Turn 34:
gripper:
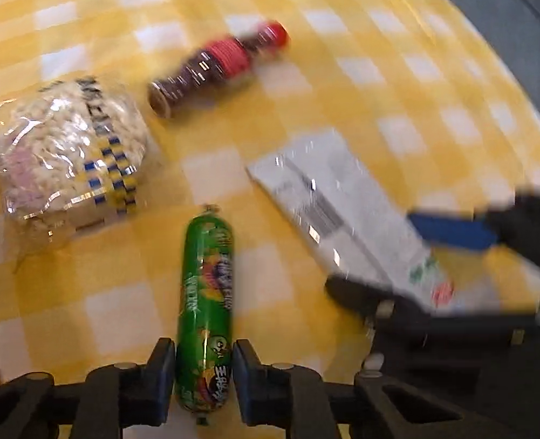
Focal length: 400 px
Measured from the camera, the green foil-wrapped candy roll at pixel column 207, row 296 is 15.9 centimetres away.
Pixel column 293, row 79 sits 25.0 centimetres from the camera.
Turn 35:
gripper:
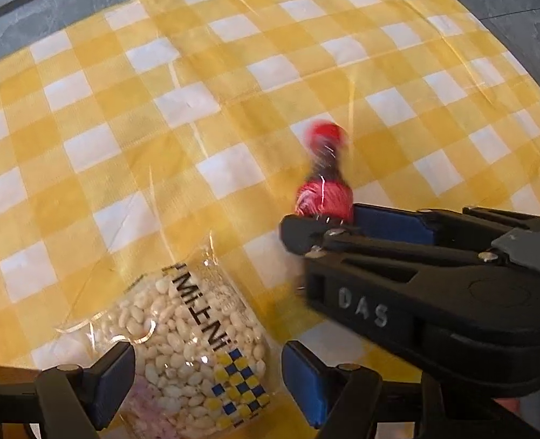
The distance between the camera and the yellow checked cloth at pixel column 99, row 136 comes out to 22.8 centimetres.
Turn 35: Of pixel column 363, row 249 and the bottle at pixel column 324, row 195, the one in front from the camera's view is pixel column 363, row 249.
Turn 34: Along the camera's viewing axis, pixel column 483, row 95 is 30.1 centimetres out.
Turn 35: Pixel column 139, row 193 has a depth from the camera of 21.8 centimetres.
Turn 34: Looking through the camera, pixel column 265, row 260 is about 19.6 centimetres away.
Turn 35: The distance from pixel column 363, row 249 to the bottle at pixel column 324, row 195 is 7.2 centimetres.
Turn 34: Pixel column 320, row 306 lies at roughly 19.3 centimetres from the camera.
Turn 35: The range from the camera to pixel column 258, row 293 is 20.5 centimetres.
